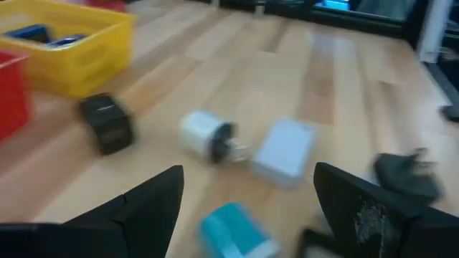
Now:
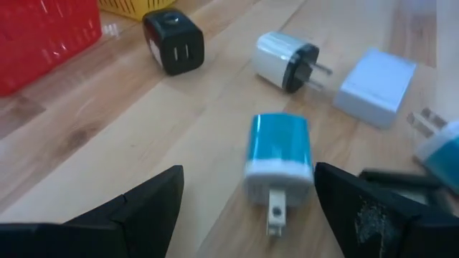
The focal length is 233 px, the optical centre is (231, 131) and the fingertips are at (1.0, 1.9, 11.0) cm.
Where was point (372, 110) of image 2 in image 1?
[281, 175]
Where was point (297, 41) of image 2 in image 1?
[217, 121]
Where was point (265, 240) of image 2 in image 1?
out of view
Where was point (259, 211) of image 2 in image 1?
out of view
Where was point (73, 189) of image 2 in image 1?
out of view
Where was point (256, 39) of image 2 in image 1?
[183, 114]
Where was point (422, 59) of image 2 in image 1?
[324, 120]
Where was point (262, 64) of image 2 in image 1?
[187, 141]
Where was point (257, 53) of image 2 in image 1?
[181, 133]
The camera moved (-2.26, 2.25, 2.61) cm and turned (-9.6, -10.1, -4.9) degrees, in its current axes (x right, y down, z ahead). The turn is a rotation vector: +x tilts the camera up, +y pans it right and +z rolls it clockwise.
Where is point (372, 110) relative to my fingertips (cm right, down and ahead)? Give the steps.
Match in image 1: (281, 175)
Lens distortion: small
With the camera's turn undone = (281, 175) rotated by (9.6, 10.1, 4.9) degrees = (322, 143)
Disparity in x = 322 − 372 = -50 px
Pixels from centre = 322 − 231 = 91 px
Depth = (focal length × move right − pixels from centre × move ahead) / disparity = (233 × (-2.26) − 91 × 2.61) / (-50) = (-526.58 − 237.51) / (-50) = -764.09 / (-50) = 15.3 cm
Right of the camera = (x − centre x) × depth / focal length = (372 − 231) × 15.3 / 233 = 9.3 cm
Down from the camera = (y − centre y) × depth / focal length = (110 − 131) × 15.3 / 233 = -1.4 cm
From the fingertips = (right, down, depth) − fingertips = (9.3, -1.4, 15.3) − (1.0, 1.9, 11.0) = (8.3, -3.3, 4.3) cm
Between the fingers? no
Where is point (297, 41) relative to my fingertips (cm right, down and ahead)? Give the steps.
Match in image 1: (217, 121)
Lens distortion: small
With the camera's turn undone = (217, 121) rotated by (9.6, 10.1, 4.9) degrees = (261, 82)
Disparity in y = 82 − 41 = 41 px
Pixels from centre = 82 − 131 = -49 px
Depth = (focal length × move down − pixels from centre × move ahead) / disparity = (233 × 2.25 − (-49) × 2.61) / 41 = (524.25 − (-127.89)) / 41 = 652.14 / 41 = 15.9 cm
Right of the camera = (x − centre x) × depth / focal length = (297 − 231) × 15.9 / 233 = 4.5 cm
Down from the camera = (y − centre y) × depth / focal length = (41 − 131) × 15.9 / 233 = -6.1 cm
From the fingertips = (right, down, depth) − fingertips = (4.5, -6.1, 15.9) − (1.0, 1.9, 11.0) = (3.5, -8.0, 4.9) cm
Between the fingers? no
